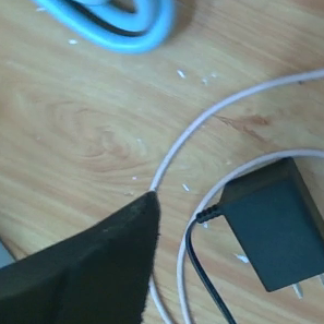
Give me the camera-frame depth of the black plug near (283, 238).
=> 19.6 centimeters
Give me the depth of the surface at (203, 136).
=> 21.6 centimeters
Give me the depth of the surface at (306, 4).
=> 18.2 centimeters
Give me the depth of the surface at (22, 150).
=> 24.3 centimeters
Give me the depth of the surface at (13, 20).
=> 21.9 centimeters
